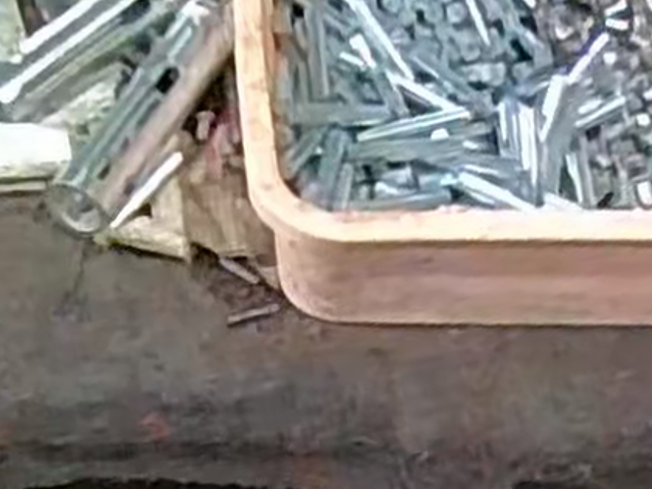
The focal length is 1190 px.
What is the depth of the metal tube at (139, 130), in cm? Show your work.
Edge pixels: (228, 0), (62, 226)
Real size ≈ 7.3 cm
Apparent size = √((228 - 62)² + (226 - 0)²) = 280 px
Distance from the camera = focal length × real size / apparent size = 1190 × 7.3 / 280 = 31.0 cm
